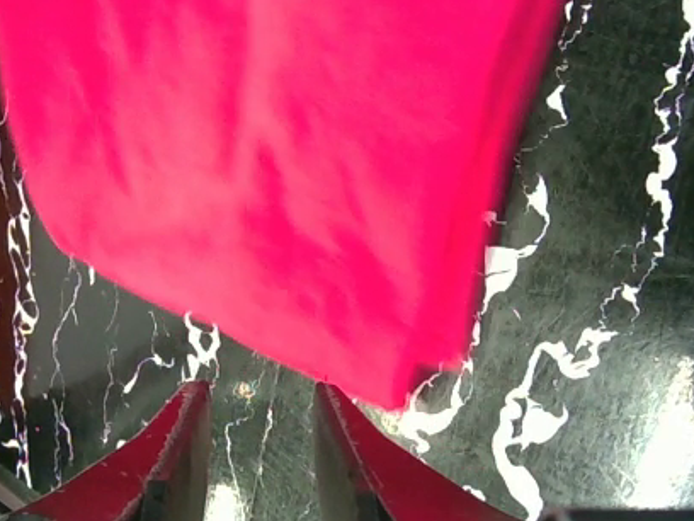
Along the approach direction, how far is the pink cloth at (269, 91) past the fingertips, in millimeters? The pink cloth at (269, 91): 158 mm.
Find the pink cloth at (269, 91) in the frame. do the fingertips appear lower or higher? The fingertips are lower in the frame.
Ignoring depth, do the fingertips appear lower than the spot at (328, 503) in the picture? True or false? False.
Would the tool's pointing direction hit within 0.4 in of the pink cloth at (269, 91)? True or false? False.
